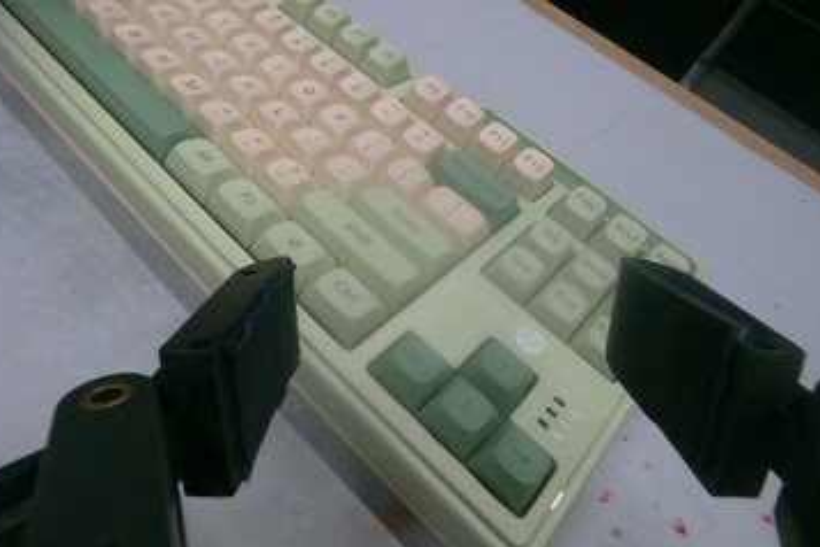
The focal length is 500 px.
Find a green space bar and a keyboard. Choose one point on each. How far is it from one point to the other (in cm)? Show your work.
Green space bar: at (152, 120), depth ≈ 17.3 cm
Keyboard: at (262, 125), depth ≈ 18.9 cm
Offset across the image ≈ 3.4 cm
Depth offset = 18.9 - 17.3 = 1.6 cm
Distance = sqrt(offset across the image^2 + depth offset^2) = sqrt(3.4^2 + 1.6^2) = 3.8 cm
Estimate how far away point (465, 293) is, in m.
0.169
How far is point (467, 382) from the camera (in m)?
0.144
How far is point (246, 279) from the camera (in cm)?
8.9
